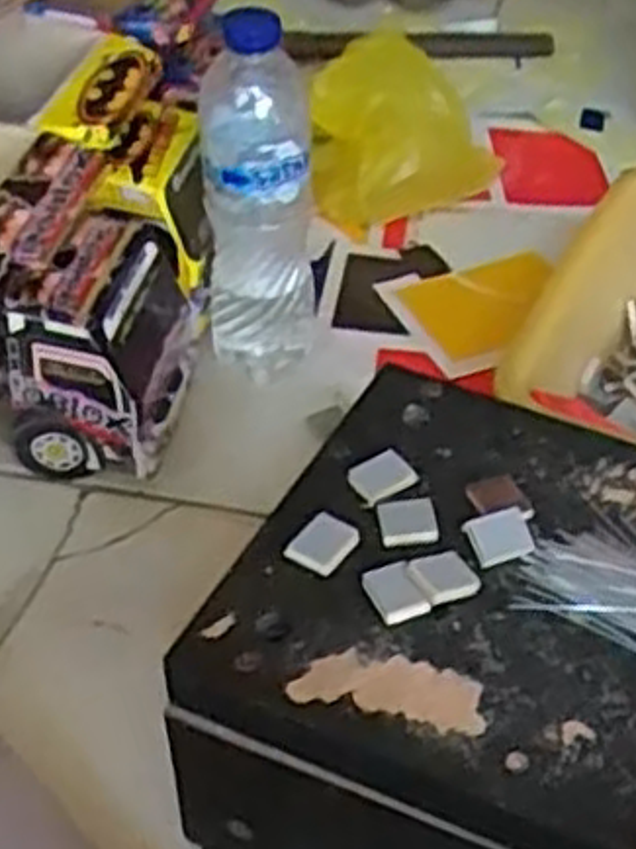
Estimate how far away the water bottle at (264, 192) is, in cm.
72.3
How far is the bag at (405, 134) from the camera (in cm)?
90.9
